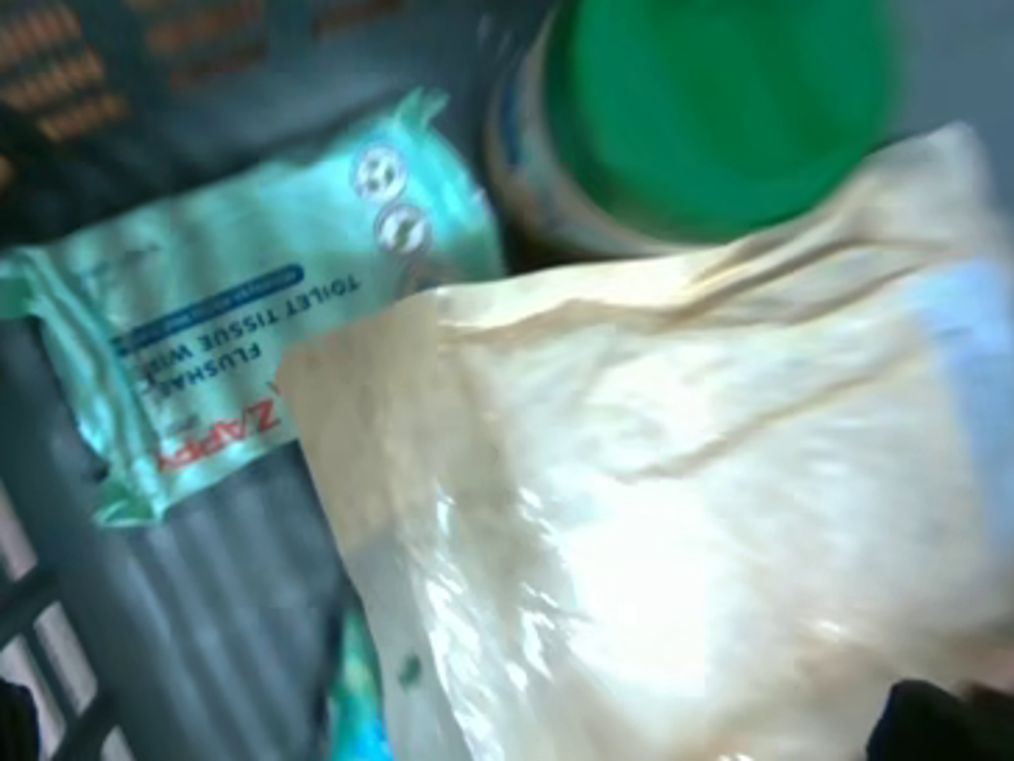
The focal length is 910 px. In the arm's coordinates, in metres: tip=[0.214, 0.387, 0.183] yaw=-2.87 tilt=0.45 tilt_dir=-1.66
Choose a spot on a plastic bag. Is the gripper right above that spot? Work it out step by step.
Plastic bag: pixel (711, 505)
Going straight down, the gripper lands at: (356, 537)
Offset right in the image ~ 0.084 m
Offset up in the image ~ 0.004 m
Image right, in the arm's axes = (cos(yaw), sin(yaw)) = (cos(-2.87), sin(-2.87)) = (-0.963, -0.268)
Image up, in the arm's axes = (-sin(yaw), cos(yaw)) = (0.268, -0.963)
Move = offset right * image right + offset up * image up = 0.084 * (-0.963, -0.268) + 0.004 * (0.268, -0.963) = (-0.080, -0.026) m
Target = tip + move = (0.214, 0.387) + (-0.080, -0.026) = (0.134, 0.361) m
Distance to move = sqrt((-0.080)**2 + (-0.026)**2) = 0.084 m
Lined up (within 0.02 m)? 0.084 >= 0.02, so no
